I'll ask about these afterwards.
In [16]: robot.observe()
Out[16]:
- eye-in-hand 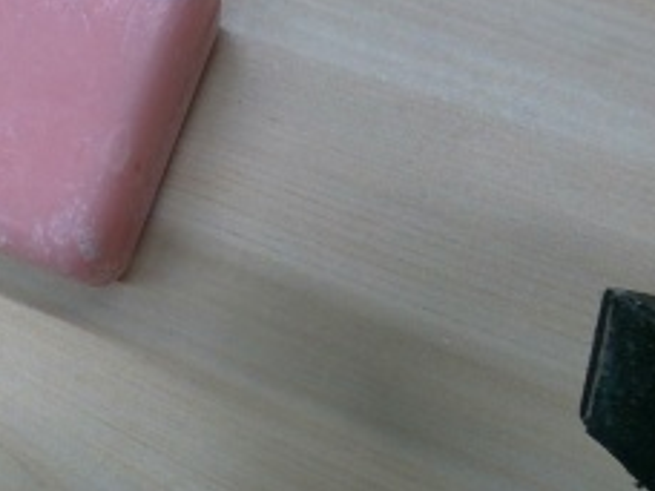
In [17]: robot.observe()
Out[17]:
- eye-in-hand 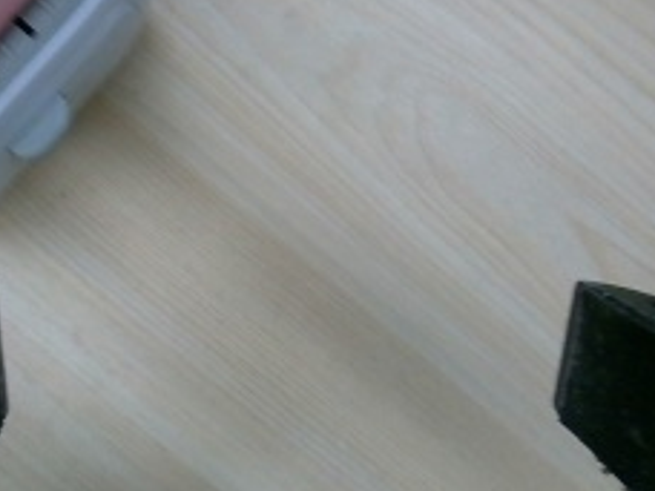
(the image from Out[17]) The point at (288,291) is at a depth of 21.6 cm.
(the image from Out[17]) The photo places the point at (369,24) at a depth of 22.1 cm.
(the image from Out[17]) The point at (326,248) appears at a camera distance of 21.8 cm.
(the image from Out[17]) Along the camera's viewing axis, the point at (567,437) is 23.1 cm out.
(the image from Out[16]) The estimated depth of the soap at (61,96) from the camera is 12.7 cm.
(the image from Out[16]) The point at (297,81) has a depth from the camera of 15.7 cm.
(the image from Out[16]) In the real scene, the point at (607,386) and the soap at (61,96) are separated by 11.3 cm, point to point.
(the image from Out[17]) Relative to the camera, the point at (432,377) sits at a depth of 22.3 cm.
